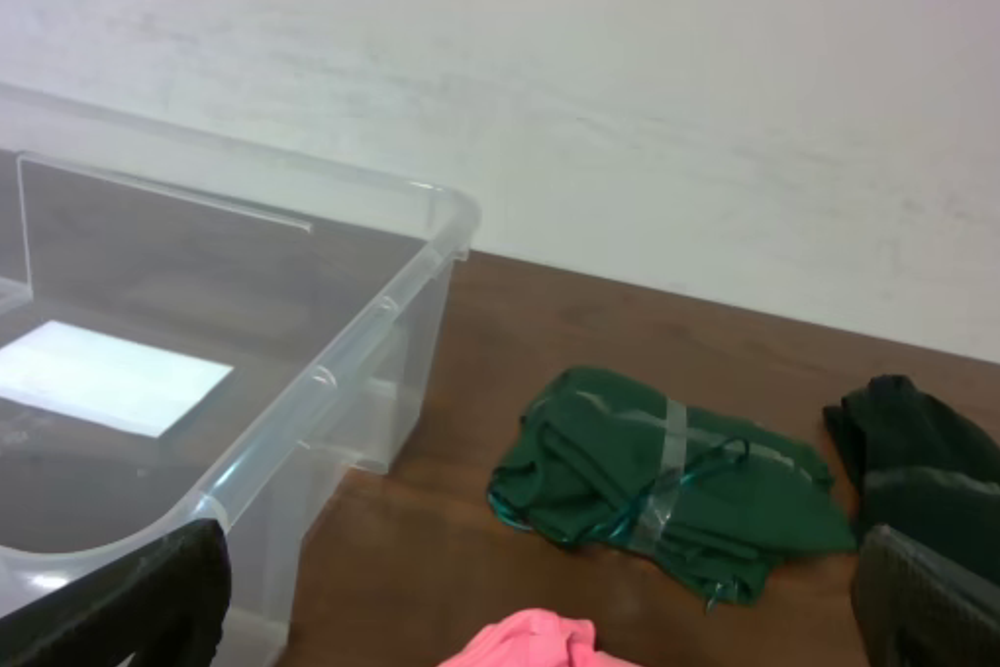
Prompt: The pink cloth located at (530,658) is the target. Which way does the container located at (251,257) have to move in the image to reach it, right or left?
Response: right

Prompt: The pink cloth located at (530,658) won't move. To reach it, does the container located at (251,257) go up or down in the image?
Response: down

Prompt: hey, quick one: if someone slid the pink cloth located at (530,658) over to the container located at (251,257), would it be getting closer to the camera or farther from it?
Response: farther

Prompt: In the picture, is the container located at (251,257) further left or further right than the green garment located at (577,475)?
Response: left

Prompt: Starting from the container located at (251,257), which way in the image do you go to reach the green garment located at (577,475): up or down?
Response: down

